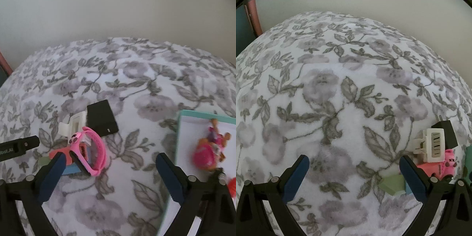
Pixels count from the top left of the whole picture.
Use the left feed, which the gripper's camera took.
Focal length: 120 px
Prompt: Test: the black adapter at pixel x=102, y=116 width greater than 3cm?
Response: yes

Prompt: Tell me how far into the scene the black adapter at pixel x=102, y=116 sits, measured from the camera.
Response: 18cm

